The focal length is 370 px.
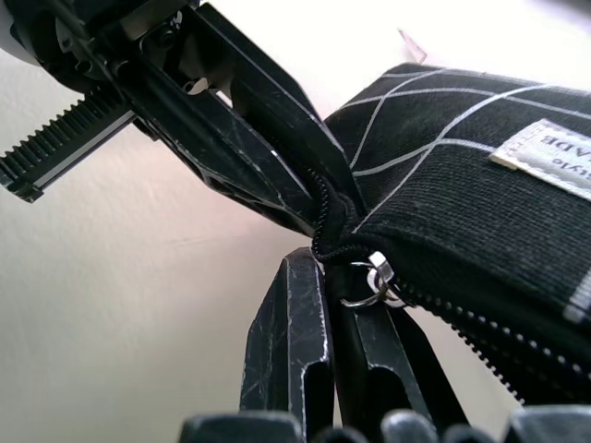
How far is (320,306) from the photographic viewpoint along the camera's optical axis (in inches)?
2.68

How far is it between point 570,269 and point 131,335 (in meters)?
0.160

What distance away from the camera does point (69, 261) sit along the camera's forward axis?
174 mm

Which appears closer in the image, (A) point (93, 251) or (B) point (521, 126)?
(B) point (521, 126)

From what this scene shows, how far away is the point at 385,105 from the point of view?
4.47 inches

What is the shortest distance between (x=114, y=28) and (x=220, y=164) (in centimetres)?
4.4

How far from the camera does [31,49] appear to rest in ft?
0.306

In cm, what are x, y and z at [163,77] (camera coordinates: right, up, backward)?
(-3.4, 3.9, -9.7)

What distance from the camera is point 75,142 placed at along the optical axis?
98mm

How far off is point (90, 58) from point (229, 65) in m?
0.038

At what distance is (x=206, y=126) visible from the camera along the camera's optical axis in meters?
0.093

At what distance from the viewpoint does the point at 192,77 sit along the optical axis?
11.0 cm

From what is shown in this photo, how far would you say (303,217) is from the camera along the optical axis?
3.41 inches

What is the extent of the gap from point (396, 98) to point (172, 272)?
0.125 metres

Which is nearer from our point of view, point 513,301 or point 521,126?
point 513,301

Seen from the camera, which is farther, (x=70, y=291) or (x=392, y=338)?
(x=70, y=291)

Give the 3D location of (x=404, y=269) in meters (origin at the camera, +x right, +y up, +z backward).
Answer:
(0.020, -0.009, -0.066)

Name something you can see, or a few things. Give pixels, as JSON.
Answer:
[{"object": "zipper pull ring", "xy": [371, 281]}]
